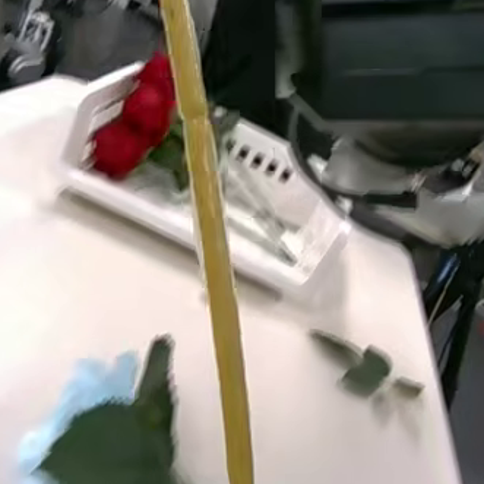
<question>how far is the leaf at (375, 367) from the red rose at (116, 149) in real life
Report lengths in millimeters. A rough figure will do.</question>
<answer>~422 mm.</answer>
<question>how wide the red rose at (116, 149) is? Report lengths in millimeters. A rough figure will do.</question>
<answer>~66 mm.</answer>
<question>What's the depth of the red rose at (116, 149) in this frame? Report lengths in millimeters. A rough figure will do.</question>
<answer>~737 mm.</answer>
